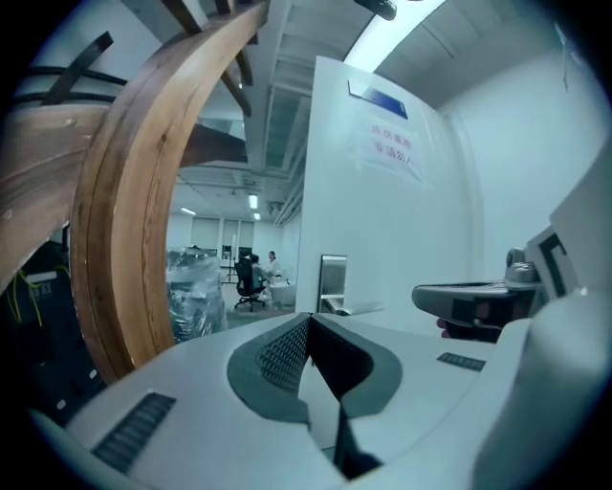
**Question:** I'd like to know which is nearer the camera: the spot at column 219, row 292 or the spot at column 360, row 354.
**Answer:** The spot at column 360, row 354.

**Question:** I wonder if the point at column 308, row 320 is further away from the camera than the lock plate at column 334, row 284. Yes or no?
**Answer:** No.

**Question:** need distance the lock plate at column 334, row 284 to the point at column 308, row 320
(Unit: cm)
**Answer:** 26.4 centimetres.

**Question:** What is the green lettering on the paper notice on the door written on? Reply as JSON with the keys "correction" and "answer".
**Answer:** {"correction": "The lettering is red or pink, not green.", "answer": "It is written on a pale sheet of paper."}

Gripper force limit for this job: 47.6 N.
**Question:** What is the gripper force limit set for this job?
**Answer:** The gripper force limit is 47.6 N.

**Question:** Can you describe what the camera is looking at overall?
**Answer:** The view is through a fisheye lens, with a pale gripper and its dark jaws in the foreground. A white door with a lever handle and a paper notice stands ahead, and a curved wooden structure rises on the left. Beyond the opening is a bright office-like room with people in the background.

